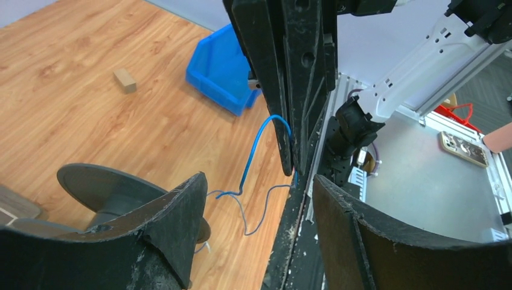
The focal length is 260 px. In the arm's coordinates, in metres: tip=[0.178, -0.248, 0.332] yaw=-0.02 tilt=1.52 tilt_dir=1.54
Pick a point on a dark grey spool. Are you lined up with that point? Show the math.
Dark grey spool: at (102, 188)
Going straight down, the gripper lands at: (209, 278)
Gap right in the image ~ -0.143 m
Gap up in the image ~ 0.064 m
Image right, in the arm's axes = (cos(yaw), sin(yaw)) = (cos(-0.02), sin(-0.02)) = (1.000, -0.020)
Image up, in the arm's axes = (-sin(yaw), cos(yaw)) = (0.020, 1.000)
Move = gap right * image right + gap up * image up = -0.143 * (1.000, -0.020) + 0.064 * (0.020, 1.000) = (-0.142, 0.067) m
Goal = tip + move = (0.178, -0.248) + (-0.142, 0.067) = (0.036, -0.181) m
Distance to move = sqrt((-0.142)**2 + 0.067**2) = 0.157 m
Lined up (within 0.02 m)? 0.157 >= 0.02, so no
